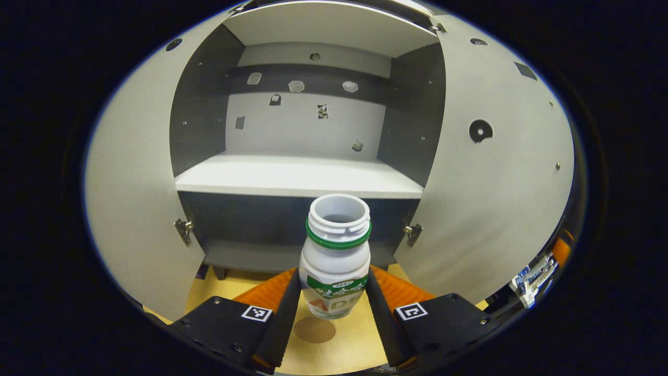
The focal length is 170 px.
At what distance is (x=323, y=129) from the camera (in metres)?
0.468

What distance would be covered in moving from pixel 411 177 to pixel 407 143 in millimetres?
97

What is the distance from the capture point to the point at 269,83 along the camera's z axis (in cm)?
36.6

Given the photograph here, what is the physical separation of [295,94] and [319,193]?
0.363 m

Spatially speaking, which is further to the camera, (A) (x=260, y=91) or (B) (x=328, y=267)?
(A) (x=260, y=91)

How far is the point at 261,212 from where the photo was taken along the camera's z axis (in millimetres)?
439

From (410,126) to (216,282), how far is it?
68.3 centimetres

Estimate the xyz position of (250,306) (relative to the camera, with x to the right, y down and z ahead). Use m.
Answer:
(-0.048, 0.076, 0.065)

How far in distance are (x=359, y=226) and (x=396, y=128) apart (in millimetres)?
431

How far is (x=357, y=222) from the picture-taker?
3.22 inches

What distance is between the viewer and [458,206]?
20.6 cm

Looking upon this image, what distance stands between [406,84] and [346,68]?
0.630 ft

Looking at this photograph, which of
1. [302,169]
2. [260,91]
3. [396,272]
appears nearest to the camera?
[302,169]

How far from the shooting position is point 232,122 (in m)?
0.396

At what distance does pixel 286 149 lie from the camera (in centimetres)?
47.9

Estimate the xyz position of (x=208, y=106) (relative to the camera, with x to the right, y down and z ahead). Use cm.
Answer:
(-29.2, -22.5, 26.0)

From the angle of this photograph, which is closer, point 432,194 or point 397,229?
point 432,194

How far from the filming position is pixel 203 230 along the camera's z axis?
0.278 meters

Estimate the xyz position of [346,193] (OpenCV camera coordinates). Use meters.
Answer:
(0.022, 0.005, 0.259)

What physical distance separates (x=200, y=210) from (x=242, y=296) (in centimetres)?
29.2

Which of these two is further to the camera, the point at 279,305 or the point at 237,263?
the point at 237,263

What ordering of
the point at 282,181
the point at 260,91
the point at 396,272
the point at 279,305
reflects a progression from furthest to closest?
the point at 396,272 → the point at 260,91 → the point at 282,181 → the point at 279,305

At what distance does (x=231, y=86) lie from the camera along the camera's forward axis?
337 millimetres
